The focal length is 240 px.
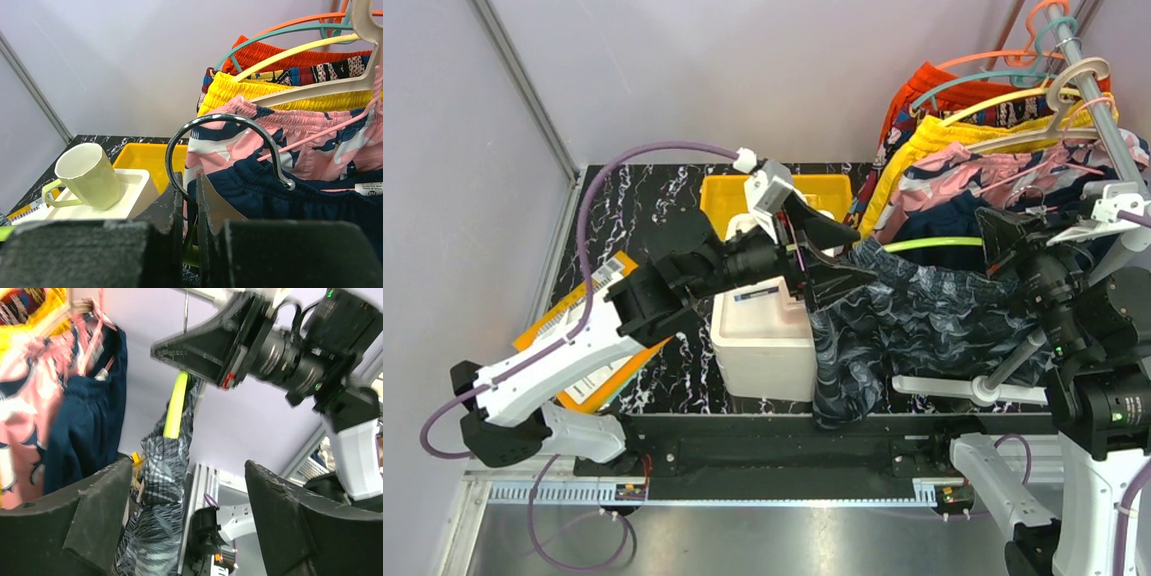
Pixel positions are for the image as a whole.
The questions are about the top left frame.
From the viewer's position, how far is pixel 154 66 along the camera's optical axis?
2.495 ft

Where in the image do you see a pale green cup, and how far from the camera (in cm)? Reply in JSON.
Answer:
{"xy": [84, 177], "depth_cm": 36.6}

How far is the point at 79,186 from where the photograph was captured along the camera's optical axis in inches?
14.77

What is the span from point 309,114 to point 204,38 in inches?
18.74

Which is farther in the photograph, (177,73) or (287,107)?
(177,73)

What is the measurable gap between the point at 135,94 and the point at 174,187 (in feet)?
2.619

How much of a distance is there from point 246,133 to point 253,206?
9.3cm

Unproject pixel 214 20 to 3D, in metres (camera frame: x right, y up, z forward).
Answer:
(0.055, 0.337, 0.622)

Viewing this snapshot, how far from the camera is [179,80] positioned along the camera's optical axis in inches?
30.49

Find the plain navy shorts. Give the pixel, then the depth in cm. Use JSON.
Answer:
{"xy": [281, 204], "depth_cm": 29.1}

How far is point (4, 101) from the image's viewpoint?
0.836 metres

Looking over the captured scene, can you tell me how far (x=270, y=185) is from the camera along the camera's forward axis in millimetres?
276

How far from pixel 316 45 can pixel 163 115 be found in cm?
66.4

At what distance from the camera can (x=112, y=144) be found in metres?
1.008

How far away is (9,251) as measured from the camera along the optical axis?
0.031m

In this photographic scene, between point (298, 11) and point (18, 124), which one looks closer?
point (298, 11)

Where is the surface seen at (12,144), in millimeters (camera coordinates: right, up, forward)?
(-676, 8, 862)

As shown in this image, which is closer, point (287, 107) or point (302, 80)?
point (287, 107)

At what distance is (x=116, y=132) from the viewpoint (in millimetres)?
1026
